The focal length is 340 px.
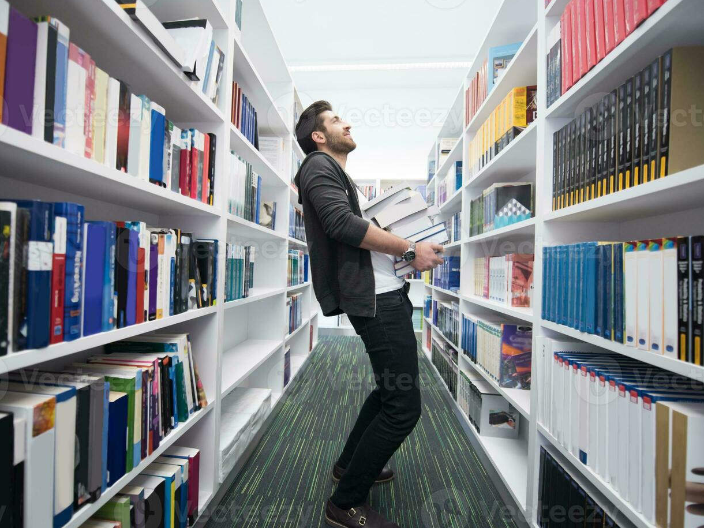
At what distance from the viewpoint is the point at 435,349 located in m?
3.11

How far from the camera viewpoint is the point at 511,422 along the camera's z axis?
1770 millimetres

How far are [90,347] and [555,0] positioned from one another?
1.69 metres

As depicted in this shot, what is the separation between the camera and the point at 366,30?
353 cm

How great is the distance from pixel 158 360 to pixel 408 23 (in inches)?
150

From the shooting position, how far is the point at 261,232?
1.84m

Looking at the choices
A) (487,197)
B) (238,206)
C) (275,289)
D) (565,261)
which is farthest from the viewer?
(275,289)

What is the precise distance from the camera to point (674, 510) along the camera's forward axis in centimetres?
68

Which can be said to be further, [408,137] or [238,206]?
[408,137]

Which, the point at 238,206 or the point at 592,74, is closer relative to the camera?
the point at 592,74

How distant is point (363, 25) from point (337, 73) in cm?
81

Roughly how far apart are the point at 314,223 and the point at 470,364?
134 cm

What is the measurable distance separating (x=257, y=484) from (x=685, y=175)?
5.55 ft

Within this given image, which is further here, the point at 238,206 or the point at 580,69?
the point at 238,206

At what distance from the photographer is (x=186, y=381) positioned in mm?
1073

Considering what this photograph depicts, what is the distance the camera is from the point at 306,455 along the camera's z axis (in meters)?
1.67

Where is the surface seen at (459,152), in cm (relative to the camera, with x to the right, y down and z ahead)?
(80, -84, 263)

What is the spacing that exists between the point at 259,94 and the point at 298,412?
1937 millimetres

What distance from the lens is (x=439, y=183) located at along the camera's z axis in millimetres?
3342

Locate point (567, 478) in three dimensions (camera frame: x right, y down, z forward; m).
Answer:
(0.62, 0.62, 1.02)

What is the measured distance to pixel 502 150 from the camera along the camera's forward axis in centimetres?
157

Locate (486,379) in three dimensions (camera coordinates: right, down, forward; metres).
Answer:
(0.65, 0.56, 1.70)

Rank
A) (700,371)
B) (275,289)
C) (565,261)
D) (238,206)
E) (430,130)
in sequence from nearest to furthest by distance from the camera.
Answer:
(700,371), (565,261), (238,206), (275,289), (430,130)
